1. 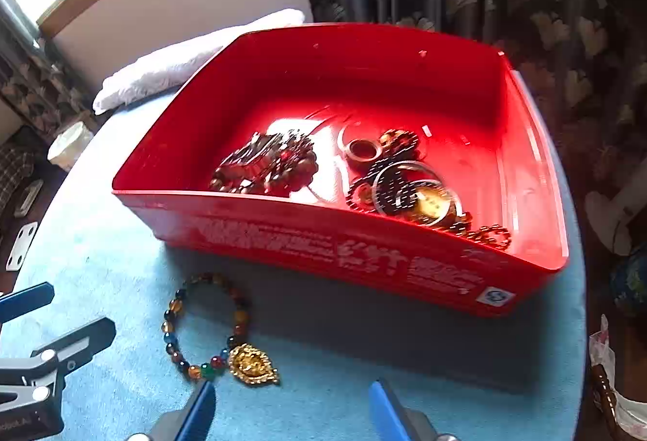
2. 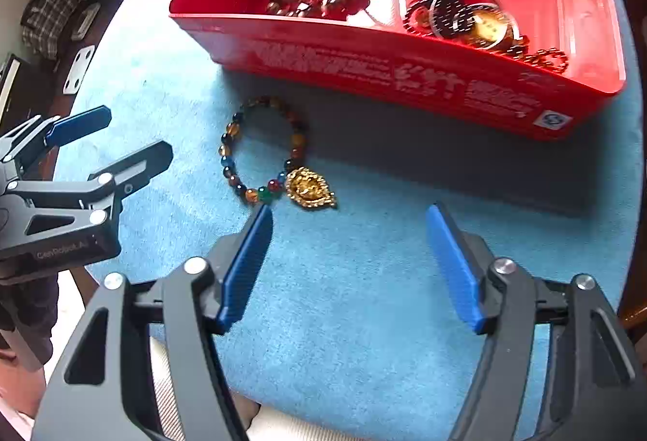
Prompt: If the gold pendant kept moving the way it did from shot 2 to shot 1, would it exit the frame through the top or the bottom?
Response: The bottom.

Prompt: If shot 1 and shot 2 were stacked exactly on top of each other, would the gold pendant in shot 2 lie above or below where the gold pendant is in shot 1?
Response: Above.

